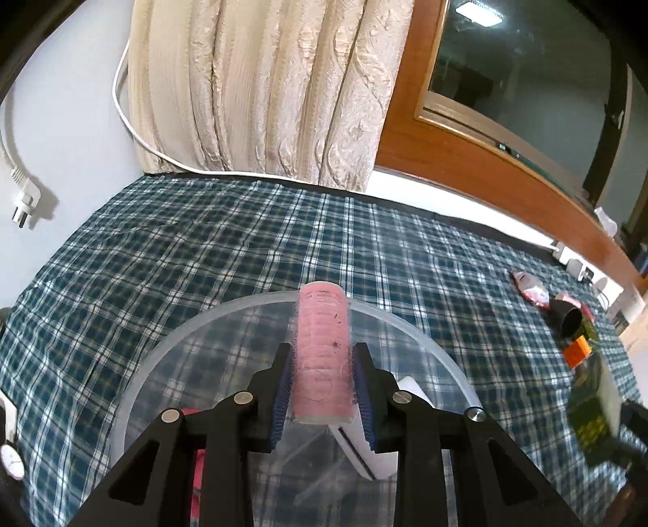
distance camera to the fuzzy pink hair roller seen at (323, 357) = 10.4 centimetres.
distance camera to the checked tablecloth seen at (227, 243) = 25.5 centimetres.
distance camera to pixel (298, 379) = 10.3 centimetres.
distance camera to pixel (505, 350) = 21.2 centimetres.
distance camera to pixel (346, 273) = 25.5 centimetres.
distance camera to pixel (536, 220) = 40.0 centimetres.
